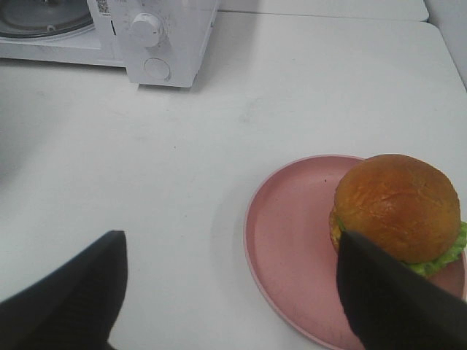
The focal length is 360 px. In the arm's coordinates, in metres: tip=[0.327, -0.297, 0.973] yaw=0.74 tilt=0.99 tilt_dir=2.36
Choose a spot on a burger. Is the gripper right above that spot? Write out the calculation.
Burger: pixel (398, 208)
Spot straight below the gripper: below the image
Error right in the image ≈ 0.127 m
Error up in the image ≈ 0.096 m
Image right, in the arm's axes = (cos(yaw), sin(yaw)) = (cos(0.74), sin(0.74)) = (0.738, 0.674)
Image up, in the arm's axes = (-sin(yaw), cos(yaw)) = (-0.674, 0.738)
Move = error right × image right + error up × image up = 0.127 × (0.738, 0.674) + 0.096 × (-0.674, 0.738) = (0.029, 0.156) m
New position = tip + move = (0.327, -0.297) + (0.029, 0.156) = (0.356, -0.141) m
Length of the move = √(0.029² + 0.156²) = 0.159 m
Lined up (within 0.02 m)? 0.159 ≥ 0.02, so no
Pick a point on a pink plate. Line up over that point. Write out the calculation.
Pink plate: pixel (292, 233)
Spot straight below the gripper: below the image
Error right in the image ≈ 0.051 m
Error up in the image ≈ 0.117 m
Image right, in the arm's axes = (cos(yaw), sin(yaw)) = (cos(0.74), sin(0.74)) = (0.738, 0.674)
Image up, in the arm's axes = (-sin(yaw), cos(yaw)) = (-0.674, 0.738)
Move = error right × image right + error up × image up = 0.051 × (0.738, 0.674) + 0.117 × (-0.674, 0.738) = (-0.041, 0.121) m
New position = tip + move = (0.327, -0.297) + (-0.041, 0.121) = (0.286, -0.176) m
Length of the move = √((-0.041)² + 0.121²) = 0.128 m
Lined up before the move (within 0.02 m)? 0.128 ≥ 0.02, so no
